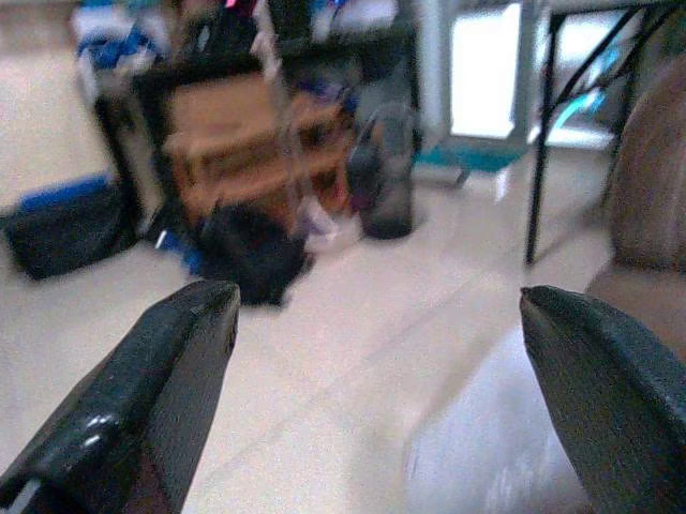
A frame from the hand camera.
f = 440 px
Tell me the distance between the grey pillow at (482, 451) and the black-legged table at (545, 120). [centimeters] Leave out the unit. 83.4
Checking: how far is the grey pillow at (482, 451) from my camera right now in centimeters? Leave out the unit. 53.9
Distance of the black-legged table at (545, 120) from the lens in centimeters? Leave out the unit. 105.4
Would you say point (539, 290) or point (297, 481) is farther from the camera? point (297, 481)
